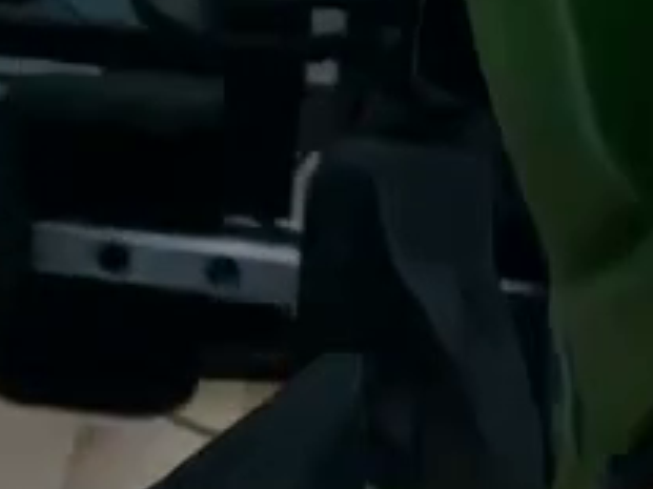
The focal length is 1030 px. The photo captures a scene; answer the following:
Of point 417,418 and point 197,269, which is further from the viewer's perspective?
point 197,269

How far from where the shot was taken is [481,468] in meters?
0.122

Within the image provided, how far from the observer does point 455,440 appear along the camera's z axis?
5.09 inches

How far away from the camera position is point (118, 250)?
0.186 meters

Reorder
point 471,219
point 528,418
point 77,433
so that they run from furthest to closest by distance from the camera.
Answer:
point 77,433 > point 471,219 > point 528,418

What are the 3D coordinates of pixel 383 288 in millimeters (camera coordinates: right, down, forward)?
(9, 7, 157)

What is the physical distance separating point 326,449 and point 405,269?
0.240ft

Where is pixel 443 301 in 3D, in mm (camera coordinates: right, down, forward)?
(17, 8, 148)

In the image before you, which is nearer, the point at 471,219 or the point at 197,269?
the point at 471,219

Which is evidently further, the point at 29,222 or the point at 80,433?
the point at 80,433

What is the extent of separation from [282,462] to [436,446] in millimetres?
58

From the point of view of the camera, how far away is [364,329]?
161 mm

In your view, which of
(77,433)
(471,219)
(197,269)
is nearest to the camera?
(471,219)

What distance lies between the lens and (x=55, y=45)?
0.925 m

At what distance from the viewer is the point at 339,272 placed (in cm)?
16.5

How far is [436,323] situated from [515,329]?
0.012m

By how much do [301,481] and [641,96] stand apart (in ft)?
0.160

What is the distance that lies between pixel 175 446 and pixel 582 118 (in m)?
0.526

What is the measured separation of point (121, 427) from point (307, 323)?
0.457 metres

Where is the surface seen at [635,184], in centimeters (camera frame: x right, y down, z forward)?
(3.0, -0.6, 9.7)

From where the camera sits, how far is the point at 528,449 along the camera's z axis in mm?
123

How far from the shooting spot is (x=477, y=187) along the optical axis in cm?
16.9

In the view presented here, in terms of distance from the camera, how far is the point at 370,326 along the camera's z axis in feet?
0.522
